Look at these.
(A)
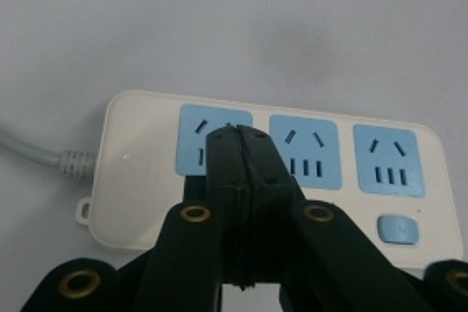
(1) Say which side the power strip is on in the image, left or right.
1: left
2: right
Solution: 2
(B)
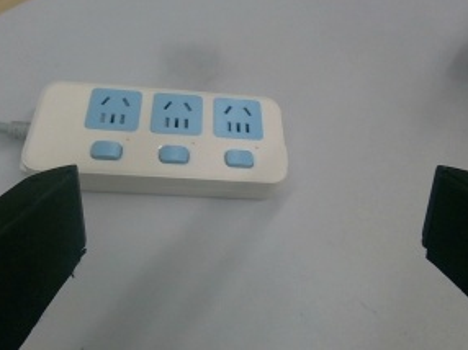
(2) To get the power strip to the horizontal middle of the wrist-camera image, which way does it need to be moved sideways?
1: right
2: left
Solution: 1
